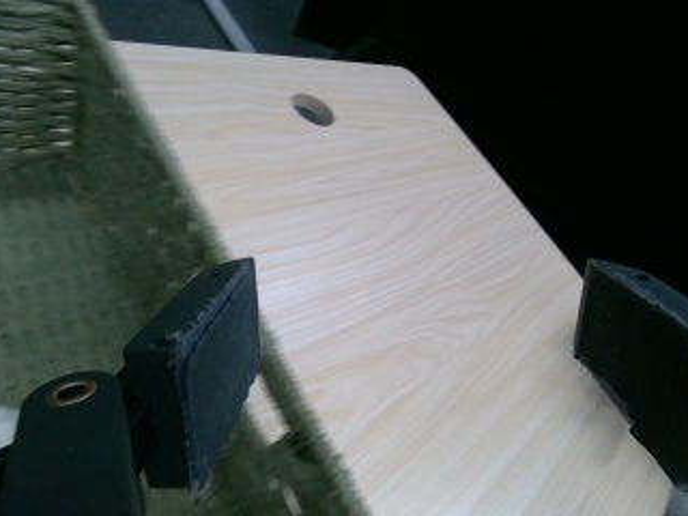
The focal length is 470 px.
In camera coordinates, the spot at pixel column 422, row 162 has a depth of 55.1 centimetres.
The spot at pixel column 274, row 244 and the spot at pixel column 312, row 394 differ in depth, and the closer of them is the spot at pixel column 312, row 394.
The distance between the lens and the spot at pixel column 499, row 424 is 37.1 centimetres.
